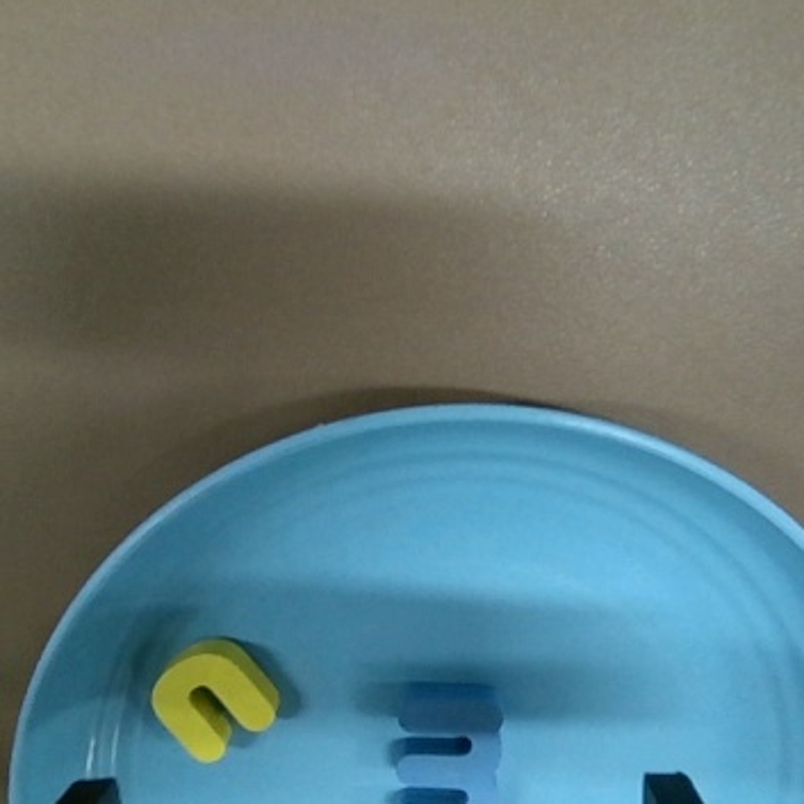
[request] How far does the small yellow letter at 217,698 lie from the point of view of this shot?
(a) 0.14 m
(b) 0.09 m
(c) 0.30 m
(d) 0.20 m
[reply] d
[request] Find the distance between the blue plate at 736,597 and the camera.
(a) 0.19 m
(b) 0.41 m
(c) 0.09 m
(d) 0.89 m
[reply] a
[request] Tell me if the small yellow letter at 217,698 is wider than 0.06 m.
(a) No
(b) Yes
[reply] a
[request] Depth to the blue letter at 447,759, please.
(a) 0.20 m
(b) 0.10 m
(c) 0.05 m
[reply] a
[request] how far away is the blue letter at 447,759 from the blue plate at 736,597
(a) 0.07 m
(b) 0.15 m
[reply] a
